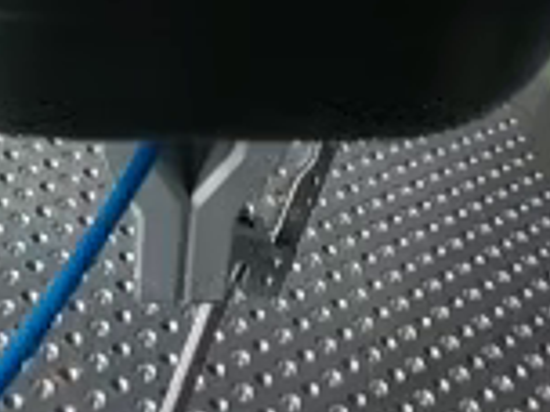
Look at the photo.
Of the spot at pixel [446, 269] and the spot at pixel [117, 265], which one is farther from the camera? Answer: the spot at pixel [446, 269]
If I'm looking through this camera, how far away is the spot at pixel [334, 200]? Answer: about 22.9 inches
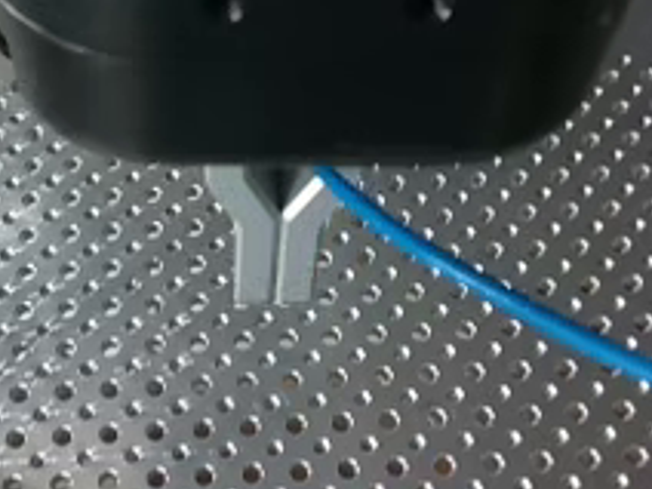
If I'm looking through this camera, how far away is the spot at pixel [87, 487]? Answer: about 15.0 inches
